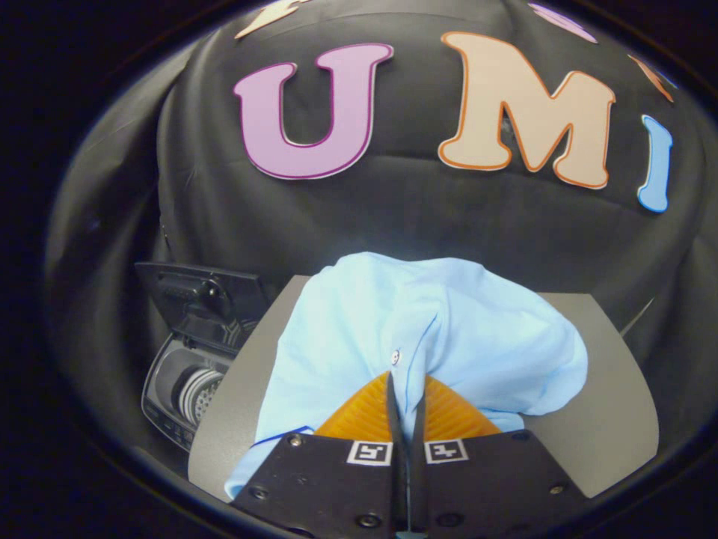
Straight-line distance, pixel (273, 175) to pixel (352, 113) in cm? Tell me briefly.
Best guess: 18.4 cm.
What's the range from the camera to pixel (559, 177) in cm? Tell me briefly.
About 26.3 cm from the camera.
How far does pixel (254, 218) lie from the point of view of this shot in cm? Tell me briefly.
45.9 cm from the camera.
